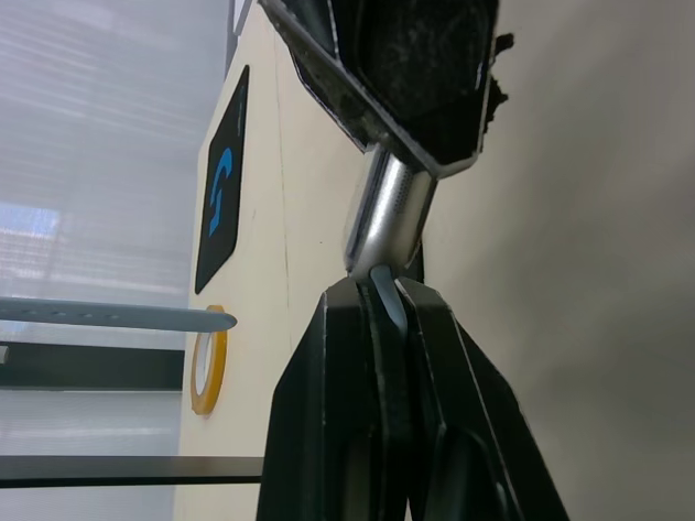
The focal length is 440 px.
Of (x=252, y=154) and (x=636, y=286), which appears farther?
(x=252, y=154)

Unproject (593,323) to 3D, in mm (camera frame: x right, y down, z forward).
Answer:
(58, 15, 102)

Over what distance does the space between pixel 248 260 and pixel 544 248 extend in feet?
1.063

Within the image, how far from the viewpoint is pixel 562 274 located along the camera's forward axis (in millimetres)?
113

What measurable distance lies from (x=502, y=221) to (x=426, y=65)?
0.270 feet

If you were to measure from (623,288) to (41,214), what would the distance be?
0.919 meters

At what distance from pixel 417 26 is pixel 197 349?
1.611 ft

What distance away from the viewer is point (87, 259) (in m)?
0.776

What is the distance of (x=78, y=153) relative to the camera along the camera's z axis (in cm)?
83.9

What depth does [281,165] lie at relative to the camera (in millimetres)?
360

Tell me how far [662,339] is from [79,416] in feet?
2.620

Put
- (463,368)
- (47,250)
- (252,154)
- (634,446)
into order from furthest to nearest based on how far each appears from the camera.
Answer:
(47,250) > (252,154) > (634,446) > (463,368)

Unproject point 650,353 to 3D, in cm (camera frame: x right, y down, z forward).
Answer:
(6.3, 1.9, 8.9)

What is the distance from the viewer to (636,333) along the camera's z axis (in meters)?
0.093

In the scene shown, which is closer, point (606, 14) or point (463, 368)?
point (463, 368)

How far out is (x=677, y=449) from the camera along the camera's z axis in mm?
81

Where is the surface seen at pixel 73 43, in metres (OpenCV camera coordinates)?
(-0.589, -0.466, 0.916)

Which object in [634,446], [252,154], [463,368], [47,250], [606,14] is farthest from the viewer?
[47,250]

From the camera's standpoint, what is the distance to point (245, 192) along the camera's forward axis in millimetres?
447

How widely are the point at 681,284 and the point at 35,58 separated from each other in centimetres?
114.3

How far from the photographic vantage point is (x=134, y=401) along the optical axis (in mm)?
713

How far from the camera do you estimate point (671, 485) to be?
0.267ft

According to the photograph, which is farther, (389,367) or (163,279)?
(163,279)
